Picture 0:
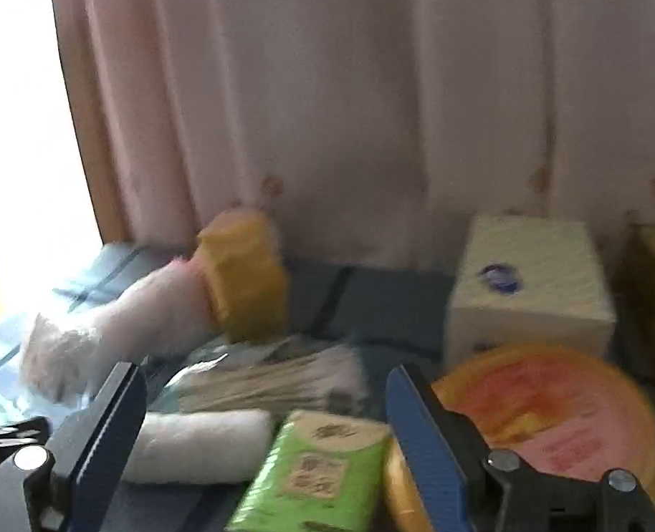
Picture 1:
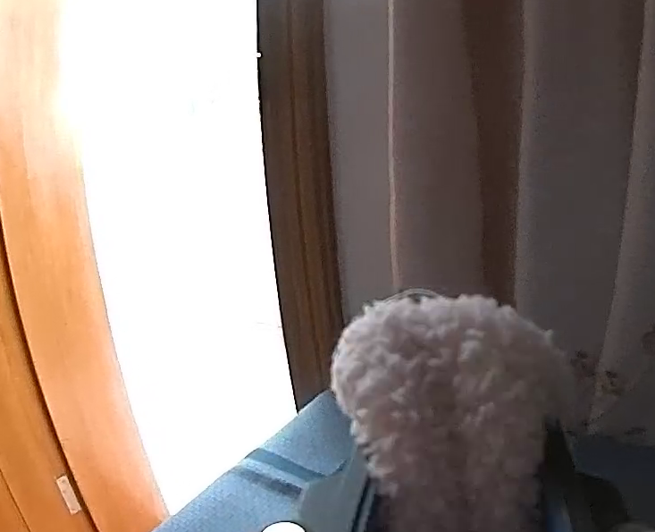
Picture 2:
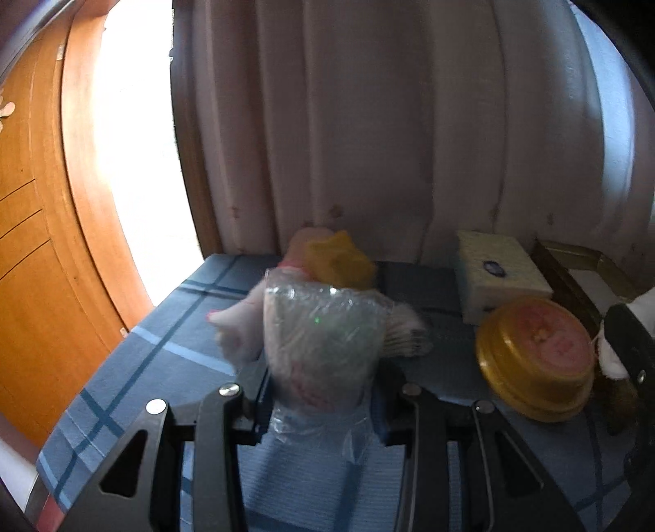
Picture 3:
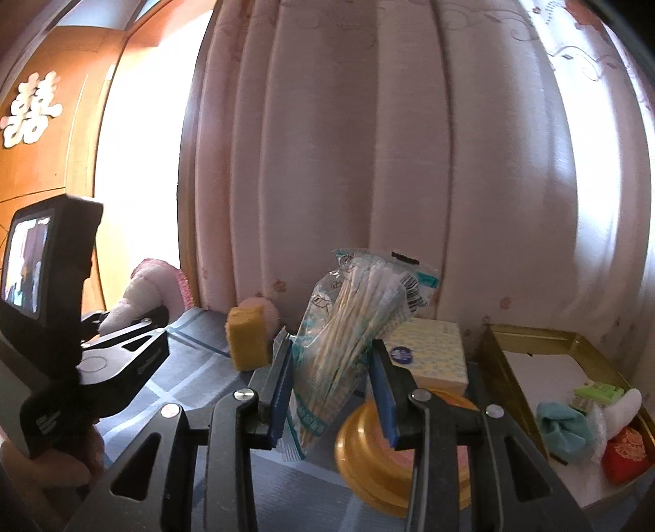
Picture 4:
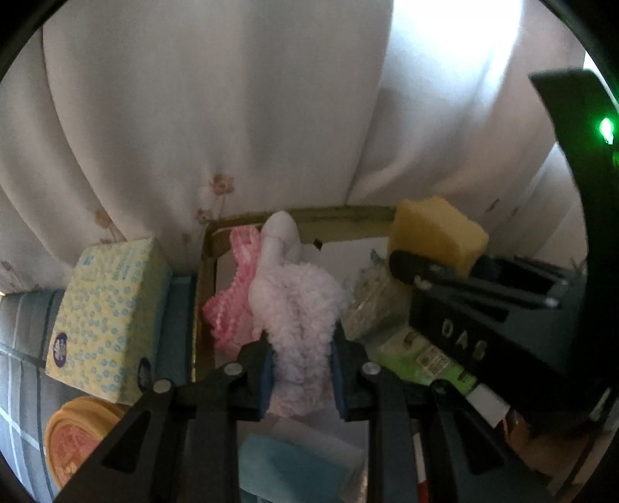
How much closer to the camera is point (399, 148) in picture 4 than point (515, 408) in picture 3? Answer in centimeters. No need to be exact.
4cm
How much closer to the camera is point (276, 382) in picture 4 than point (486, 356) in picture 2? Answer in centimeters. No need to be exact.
5cm
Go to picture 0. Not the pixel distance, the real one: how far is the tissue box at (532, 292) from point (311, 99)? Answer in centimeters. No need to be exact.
19cm
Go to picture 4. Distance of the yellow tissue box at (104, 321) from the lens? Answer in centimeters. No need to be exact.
11cm
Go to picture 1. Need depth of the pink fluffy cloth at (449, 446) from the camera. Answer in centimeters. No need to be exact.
9cm
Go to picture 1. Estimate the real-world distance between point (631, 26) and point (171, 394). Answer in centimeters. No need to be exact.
124cm
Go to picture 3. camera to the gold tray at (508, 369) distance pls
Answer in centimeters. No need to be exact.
20cm
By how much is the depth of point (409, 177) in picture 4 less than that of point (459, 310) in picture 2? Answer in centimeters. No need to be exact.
9cm
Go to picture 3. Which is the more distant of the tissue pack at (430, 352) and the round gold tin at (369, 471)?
the tissue pack
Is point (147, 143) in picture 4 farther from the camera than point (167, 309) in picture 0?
no
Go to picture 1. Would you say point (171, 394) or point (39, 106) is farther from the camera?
point (171, 394)
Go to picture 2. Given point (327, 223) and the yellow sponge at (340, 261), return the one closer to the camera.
the yellow sponge at (340, 261)
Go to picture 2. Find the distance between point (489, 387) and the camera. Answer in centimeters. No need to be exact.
15cm
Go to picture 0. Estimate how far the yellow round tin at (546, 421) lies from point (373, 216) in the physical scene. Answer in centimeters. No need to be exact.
23cm
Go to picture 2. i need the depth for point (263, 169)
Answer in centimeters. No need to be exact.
28cm
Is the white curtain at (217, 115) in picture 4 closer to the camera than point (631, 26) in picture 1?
yes
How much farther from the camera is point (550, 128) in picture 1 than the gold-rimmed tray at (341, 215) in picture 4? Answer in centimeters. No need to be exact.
6cm
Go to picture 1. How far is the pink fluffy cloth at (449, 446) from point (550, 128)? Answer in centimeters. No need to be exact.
19cm
